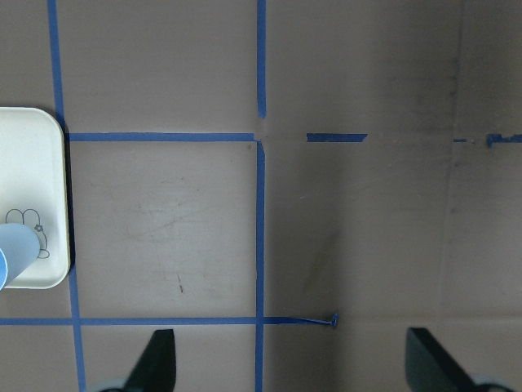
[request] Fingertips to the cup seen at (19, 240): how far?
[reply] 40.3 centimeters
